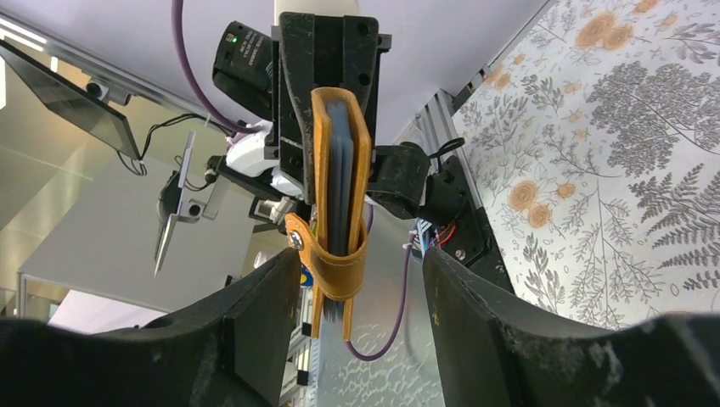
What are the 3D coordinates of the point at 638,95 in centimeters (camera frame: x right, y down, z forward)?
(27.3, -11.2, 36.1)

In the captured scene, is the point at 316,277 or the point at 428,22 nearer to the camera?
the point at 316,277

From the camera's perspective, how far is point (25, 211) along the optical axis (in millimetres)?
3075

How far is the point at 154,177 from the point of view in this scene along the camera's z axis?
7.603 ft

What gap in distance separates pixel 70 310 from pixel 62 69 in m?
2.411

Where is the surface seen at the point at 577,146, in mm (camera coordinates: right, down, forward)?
(236, -68, 401)

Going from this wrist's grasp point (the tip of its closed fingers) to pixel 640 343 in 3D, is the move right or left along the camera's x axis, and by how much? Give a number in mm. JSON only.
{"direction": "right", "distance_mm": 29}

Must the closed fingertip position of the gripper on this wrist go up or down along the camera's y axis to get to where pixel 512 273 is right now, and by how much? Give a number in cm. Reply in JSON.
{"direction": "down", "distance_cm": 5.6}

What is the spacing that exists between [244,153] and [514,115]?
383 mm

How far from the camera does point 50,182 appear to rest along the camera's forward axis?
9.422 ft

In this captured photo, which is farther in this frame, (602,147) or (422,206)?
(422,206)

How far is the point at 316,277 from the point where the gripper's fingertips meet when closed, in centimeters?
2.2

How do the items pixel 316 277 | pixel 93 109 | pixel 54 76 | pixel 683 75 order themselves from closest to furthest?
pixel 316 277 < pixel 683 75 < pixel 54 76 < pixel 93 109

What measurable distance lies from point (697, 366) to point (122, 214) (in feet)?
8.282

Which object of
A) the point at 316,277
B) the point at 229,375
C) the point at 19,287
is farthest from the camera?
the point at 19,287

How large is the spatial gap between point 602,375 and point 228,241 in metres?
2.496

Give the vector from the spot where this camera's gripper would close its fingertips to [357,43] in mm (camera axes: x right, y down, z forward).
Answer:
(-3, -119, 75)

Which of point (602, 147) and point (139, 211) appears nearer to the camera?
point (602, 147)

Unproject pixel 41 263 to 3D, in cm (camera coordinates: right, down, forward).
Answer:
(-160.9, 27.8, 181.1)

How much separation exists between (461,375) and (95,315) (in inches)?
121.42

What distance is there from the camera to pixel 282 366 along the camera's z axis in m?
0.115

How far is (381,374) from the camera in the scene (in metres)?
0.544

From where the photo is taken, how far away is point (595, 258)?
337 millimetres

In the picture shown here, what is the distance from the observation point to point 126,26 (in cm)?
63.9

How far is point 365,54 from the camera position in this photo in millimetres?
224

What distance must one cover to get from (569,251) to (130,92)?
78.7 cm

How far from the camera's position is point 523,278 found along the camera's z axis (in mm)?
396
